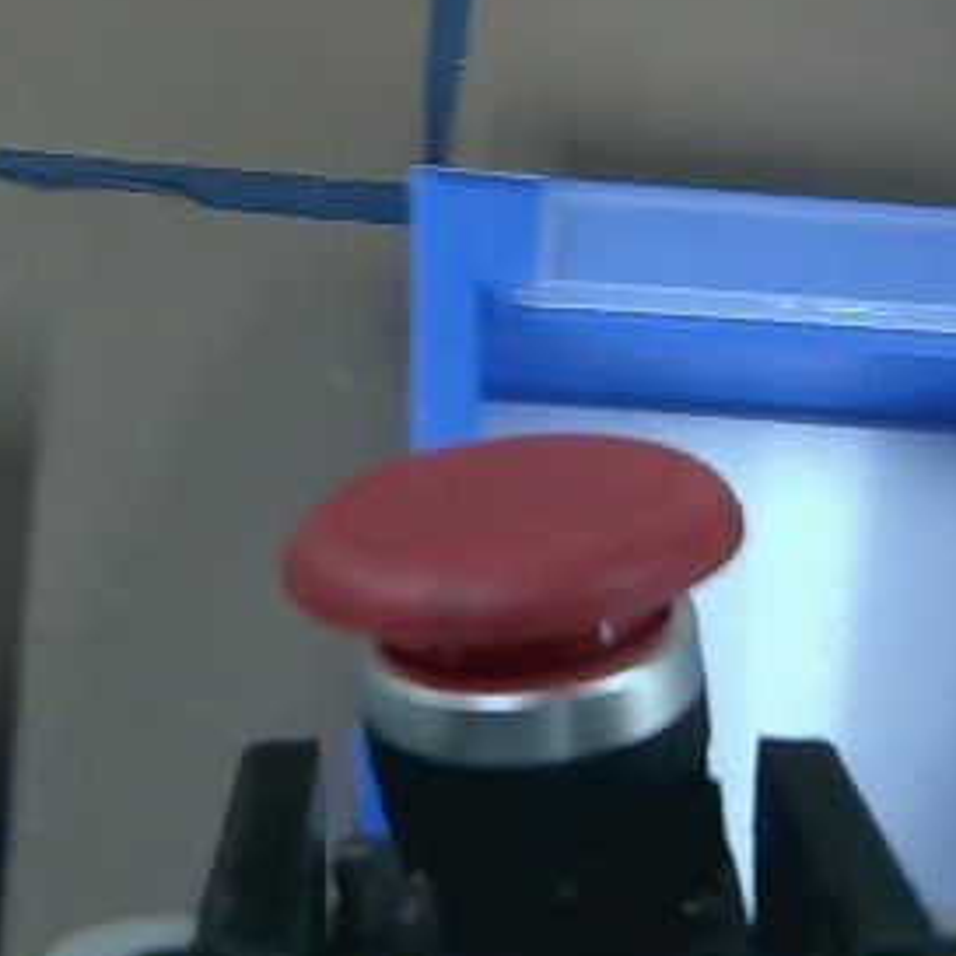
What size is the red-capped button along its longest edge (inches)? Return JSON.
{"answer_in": 1.6}
